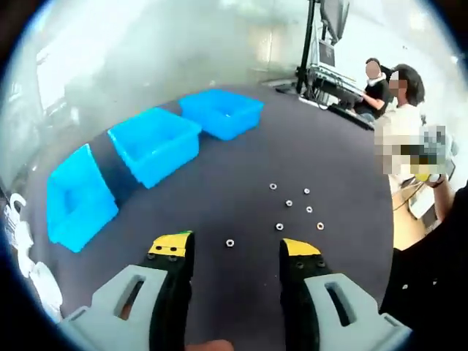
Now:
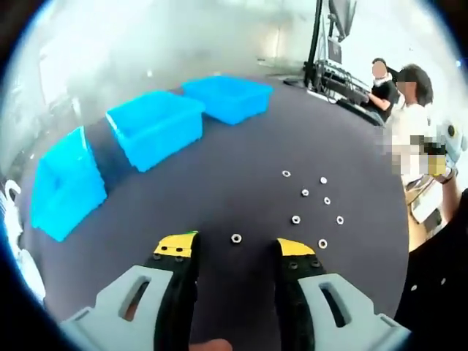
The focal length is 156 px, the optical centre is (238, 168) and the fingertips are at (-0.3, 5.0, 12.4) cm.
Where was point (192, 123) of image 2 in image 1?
[190, 144]
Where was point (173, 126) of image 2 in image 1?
[173, 148]
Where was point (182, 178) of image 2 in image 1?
[183, 193]
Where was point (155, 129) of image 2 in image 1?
[156, 152]
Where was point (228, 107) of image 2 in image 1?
[223, 123]
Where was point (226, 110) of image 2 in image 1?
[221, 126]
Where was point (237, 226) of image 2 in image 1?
[230, 232]
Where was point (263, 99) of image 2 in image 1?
[255, 114]
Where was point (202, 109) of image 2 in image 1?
[198, 130]
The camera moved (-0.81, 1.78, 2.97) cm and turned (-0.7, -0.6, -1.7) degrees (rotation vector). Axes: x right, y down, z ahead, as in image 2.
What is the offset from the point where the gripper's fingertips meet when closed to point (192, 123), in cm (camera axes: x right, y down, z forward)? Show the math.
Match in image 1: (190, 144)
Lens distortion: small
With the camera's turn undone = (190, 144) rotated by (0.7, 0.6, 1.7) degrees = (192, 141)
Parallax in y = 141 - 123 = 18 px
Pixels from centre = 141 - 168 = -27 px
Depth = (focal length · move down - pixels from centre · move ahead) / parallax = (156 · 1.78 - (-27) · 2.97) / 18 = (277.68 - (-80.19)) / 18 = 357.87 / 18 = 19.9 cm
Right of the camera ≈ -6.2 cm
Down from the camera ≈ -6.0 cm
From the fingertips = (right, down, depth) - fingertips = (-6.2, -6.0, 19.9) - (-0.3, 5.0, 12.4) = (-5.9, -11.0, 7.5) cm
Between the fingers? no
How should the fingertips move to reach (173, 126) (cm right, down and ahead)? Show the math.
Match in image 1: (173, 148)
Lens distortion: too large to triangulate
Depth ≈ 17.5 cm
Right of the camera ≈ -8.0 cm
Down from the camera ≈ -5.1 cm
From the fingertips = (right, down, depth) - fingertips = (-8.0, -5.1, 17.5) - (-0.3, 5.0, 12.4) = (-7.7, -10.1, 5.1) cm
Between the fingers? no
